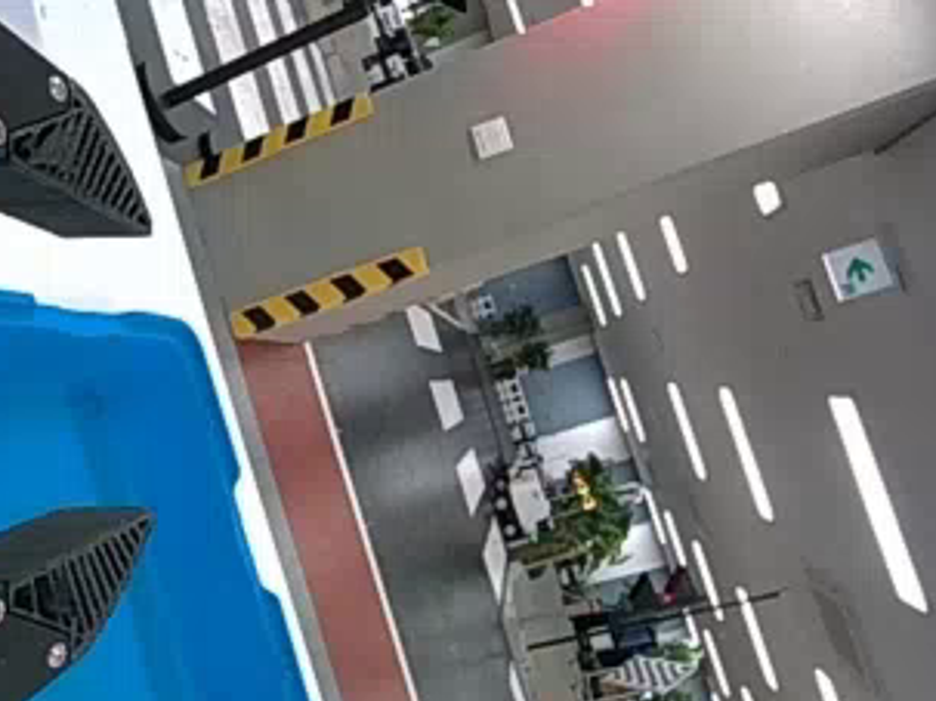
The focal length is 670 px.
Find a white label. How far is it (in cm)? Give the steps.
Location: (860, 273)
Opposite edges: (829, 279), (888, 262)
Apparent size = √((888 − 829)² + (279 − 262)²) = 61 px
Real size ≈ 25.2 cm
Distance from the camera = focal length × real size ÷ apparent size = 670 × 25.2 ÷ 61 = 276.8 cm
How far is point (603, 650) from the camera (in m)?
10.712
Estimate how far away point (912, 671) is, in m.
4.268
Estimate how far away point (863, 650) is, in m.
4.984
